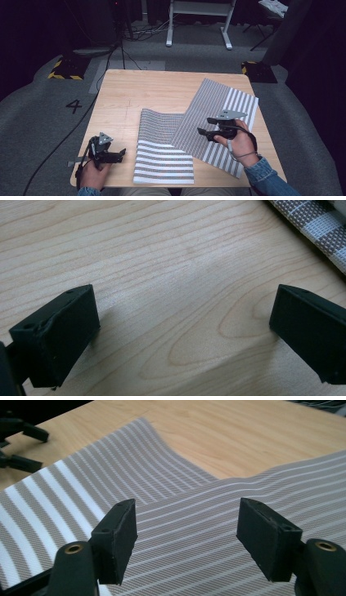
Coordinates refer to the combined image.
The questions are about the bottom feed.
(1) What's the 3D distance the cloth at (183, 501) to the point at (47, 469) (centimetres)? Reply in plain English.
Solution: A straight line from the cloth at (183, 501) to the point at (47, 469) would be 20.2 centimetres long.
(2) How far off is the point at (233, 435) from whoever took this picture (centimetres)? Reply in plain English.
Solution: The point at (233, 435) appears at a camera distance of 32.4 centimetres.
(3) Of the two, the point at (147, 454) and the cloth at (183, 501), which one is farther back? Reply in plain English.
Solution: Comparing how far the point at (147, 454) and the cloth at (183, 501) are from the camera, the farther is the point at (147, 454).
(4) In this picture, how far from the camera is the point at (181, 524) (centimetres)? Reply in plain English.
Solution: Seen from the camera, the point at (181, 524) lies at a depth of 22.4 centimetres.
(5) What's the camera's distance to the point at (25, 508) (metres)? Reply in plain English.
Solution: The camera is separated from the point at (25, 508) by 0.235 metres.
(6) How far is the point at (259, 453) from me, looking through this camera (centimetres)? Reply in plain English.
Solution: From the lens, the point at (259, 453) is about 29.0 centimetres away.
